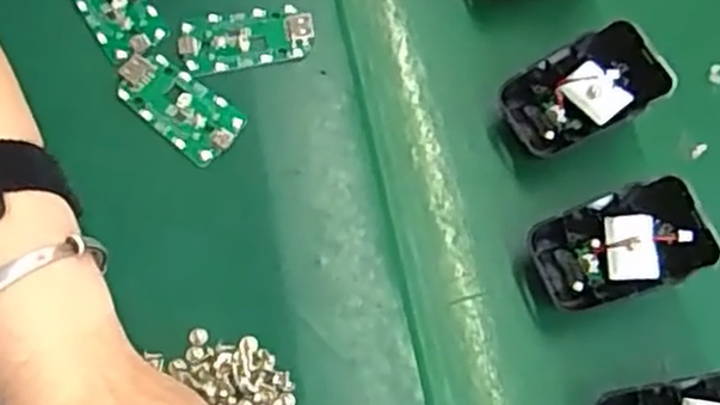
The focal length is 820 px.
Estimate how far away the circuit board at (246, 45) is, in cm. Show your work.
Opposite edges: (176, 52), (314, 27)
Actual size ≈ 6.8 cm
Apparent size = √((314 − 176)² + (52 − 27)²) = 140 px
Distance from the camera = focal length × actual size ÷ apparent size = 820 × 6.8 ÷ 140 = 39.8 cm
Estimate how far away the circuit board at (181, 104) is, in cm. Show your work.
Opposite edges: (123, 61), (229, 149)
Actual size ≈ 6.4 cm
Apparent size = √((229 − 123)² + (149 − 61)²) = 138 px
Distance from the camera = focal length × actual size ÷ apparent size = 820 × 6.4 ÷ 138 = 38.0 cm
